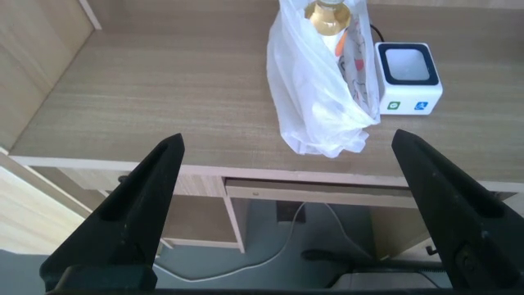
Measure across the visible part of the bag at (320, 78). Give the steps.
Actual size: about 16.1 cm
Edge pixels: (269, 80), (376, 76)
Size in pixels = sqrt((376 - 269)^2 + (80 - 76)^2) = 107 px
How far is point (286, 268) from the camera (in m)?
0.941
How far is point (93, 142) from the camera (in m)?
0.408
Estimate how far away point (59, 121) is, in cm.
42.9
